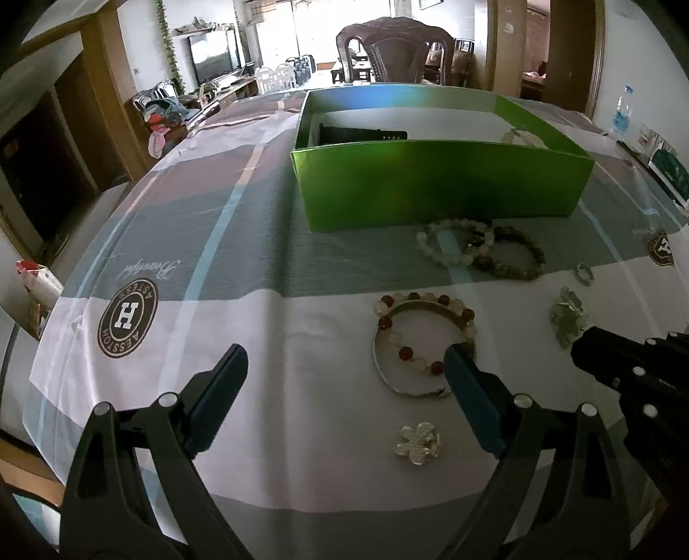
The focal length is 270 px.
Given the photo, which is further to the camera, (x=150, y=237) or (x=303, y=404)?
(x=150, y=237)

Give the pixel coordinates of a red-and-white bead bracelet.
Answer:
[424,328]

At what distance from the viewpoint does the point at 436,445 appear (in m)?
0.107

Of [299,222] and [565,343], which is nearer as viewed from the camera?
[565,343]

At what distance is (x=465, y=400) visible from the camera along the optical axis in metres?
0.085

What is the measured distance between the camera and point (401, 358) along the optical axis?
0.455ft

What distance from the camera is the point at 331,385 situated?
13.4cm

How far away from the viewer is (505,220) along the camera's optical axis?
0.669ft

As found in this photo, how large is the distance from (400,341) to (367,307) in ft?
0.099

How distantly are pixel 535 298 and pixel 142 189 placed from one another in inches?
20.85

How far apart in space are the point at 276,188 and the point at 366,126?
0.144 meters

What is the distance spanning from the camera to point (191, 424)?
60mm

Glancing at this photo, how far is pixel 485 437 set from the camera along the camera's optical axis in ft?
0.218

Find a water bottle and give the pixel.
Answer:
(622, 110)

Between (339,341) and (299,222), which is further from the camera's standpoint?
(299,222)

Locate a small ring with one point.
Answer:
[584,275]

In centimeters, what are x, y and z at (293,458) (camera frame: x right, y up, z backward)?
(-2.6, -9.5, -10.9)

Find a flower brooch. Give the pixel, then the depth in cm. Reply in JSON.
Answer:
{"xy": [418, 444], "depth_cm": 10.9}

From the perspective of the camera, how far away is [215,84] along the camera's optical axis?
9.395 feet

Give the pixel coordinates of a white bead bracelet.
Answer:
(448, 254)

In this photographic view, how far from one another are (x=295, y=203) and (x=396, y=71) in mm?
919

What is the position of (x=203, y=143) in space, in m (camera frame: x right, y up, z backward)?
(-0.268, 0.244, -0.406)

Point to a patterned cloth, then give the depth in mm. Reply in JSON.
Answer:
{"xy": [215, 241], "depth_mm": 218}
